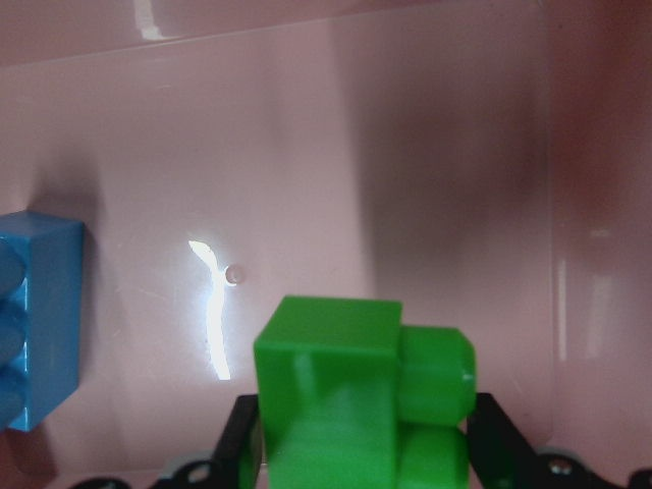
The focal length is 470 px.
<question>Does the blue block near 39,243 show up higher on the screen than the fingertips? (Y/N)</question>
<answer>Y</answer>
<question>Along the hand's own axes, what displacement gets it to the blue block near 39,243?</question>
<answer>14.0 cm to the left, 5.2 cm up, 5.4 cm forward</answer>
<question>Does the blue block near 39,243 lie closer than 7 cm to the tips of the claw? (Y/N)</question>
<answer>N</answer>
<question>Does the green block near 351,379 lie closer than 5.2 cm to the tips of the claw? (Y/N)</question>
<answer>Y</answer>
